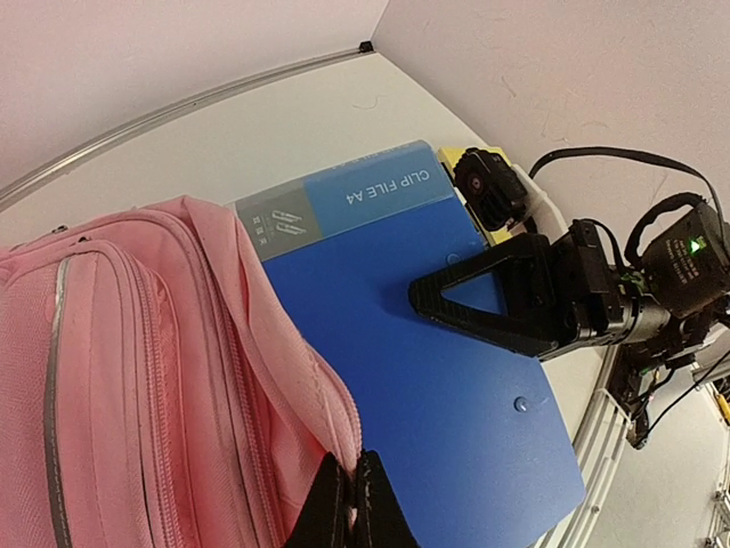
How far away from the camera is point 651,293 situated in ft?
0.65

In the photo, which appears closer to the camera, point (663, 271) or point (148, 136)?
point (663, 271)

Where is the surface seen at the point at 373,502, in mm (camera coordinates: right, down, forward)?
(4, 47, 68)

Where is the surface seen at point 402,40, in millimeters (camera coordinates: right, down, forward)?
(97, -468, 709)

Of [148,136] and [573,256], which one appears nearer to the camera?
[573,256]

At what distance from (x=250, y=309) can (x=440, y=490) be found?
0.12 m

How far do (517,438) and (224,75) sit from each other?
0.61 meters

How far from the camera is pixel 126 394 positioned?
0.479 feet

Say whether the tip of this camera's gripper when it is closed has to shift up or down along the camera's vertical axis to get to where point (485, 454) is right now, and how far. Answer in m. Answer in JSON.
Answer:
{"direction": "down", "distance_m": 0.040}

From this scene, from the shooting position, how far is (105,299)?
0.17 m

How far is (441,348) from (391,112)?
21.38 inches

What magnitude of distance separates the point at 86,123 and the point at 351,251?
1.434 feet

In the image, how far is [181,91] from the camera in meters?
0.50

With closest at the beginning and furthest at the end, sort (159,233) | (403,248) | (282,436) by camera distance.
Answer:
(282,436) < (159,233) < (403,248)

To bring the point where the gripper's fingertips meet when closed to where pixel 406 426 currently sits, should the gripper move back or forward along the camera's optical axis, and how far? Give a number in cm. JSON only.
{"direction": "forward", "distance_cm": 7.7}

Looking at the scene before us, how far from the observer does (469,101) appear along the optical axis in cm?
69.8

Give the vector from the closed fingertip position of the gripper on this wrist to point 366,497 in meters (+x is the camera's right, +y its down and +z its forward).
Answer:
(0.002, -0.005, -0.024)

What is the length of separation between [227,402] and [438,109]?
691mm

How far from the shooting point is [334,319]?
189 millimetres

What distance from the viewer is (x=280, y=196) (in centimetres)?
22.0

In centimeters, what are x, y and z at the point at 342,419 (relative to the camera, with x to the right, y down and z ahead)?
(-0.3, 4.0, 9.7)

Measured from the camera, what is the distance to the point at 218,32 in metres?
0.46

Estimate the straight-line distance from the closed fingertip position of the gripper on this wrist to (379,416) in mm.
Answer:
80

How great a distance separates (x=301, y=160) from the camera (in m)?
0.51

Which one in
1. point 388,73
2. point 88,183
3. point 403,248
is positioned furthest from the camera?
point 388,73

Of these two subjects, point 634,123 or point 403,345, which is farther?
point 634,123

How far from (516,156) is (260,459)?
0.73 metres
